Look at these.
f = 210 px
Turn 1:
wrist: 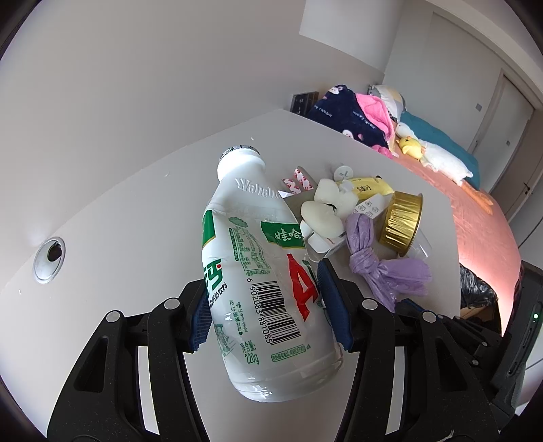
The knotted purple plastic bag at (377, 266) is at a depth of 18.3 cm.
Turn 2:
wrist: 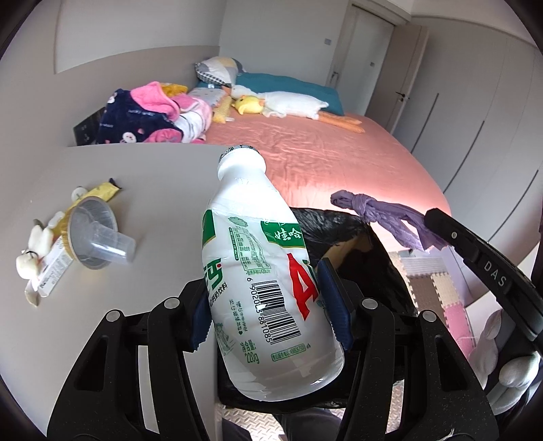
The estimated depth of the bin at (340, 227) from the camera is 46.8 cm.
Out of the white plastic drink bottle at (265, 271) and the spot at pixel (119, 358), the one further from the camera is the white plastic drink bottle at (265, 271).
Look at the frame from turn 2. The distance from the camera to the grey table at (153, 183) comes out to 29.8 cm.
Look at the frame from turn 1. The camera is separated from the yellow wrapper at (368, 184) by 28.5 cm.
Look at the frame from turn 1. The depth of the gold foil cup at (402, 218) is 19.2 cm.
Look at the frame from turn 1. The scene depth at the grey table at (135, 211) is 21.1 cm.
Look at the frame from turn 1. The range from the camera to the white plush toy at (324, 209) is 18.9 cm.
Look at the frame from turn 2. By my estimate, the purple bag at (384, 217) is 19.7 cm from the camera.
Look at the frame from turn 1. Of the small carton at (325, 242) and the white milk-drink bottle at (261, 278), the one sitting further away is the small carton.
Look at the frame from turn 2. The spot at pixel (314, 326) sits 8.1 cm from the camera.
